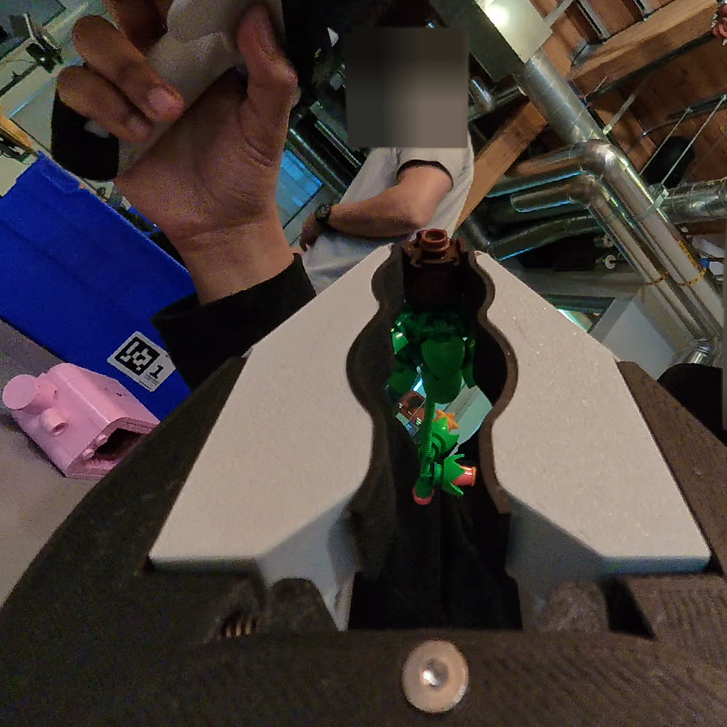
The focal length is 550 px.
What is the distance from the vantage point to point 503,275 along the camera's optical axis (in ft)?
0.372

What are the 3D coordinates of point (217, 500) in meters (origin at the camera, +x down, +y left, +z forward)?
(0.017, 0.018, 0.076)

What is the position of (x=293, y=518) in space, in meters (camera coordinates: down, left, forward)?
(0.019, 0.008, 0.072)

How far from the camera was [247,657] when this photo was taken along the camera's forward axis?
0.057 m

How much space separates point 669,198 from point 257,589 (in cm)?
331.2

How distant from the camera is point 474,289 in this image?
0.119m

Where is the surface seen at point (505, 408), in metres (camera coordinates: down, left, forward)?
(0.007, -0.023, 0.085)

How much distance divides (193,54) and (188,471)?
0.752 ft

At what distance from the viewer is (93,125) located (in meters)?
0.250

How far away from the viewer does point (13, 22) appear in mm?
3306

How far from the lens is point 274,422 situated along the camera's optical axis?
0.086m

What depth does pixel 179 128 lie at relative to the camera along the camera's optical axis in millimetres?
281

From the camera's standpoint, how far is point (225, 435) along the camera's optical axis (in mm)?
85

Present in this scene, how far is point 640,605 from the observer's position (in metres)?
0.060
